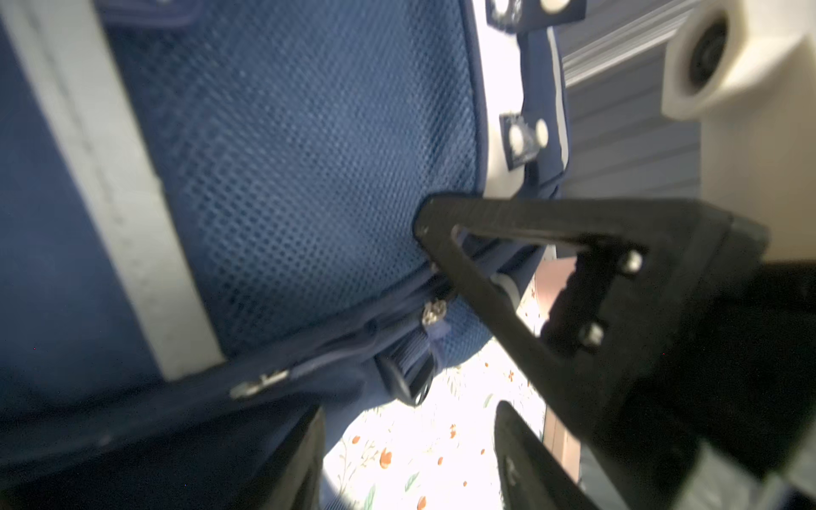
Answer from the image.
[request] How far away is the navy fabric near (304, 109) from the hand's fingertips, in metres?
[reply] 0.090 m.
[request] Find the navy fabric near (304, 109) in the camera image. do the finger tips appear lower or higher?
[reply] Lower.
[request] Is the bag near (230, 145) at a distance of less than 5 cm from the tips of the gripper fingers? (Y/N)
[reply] N.
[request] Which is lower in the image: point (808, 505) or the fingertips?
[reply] Point (808, 505).
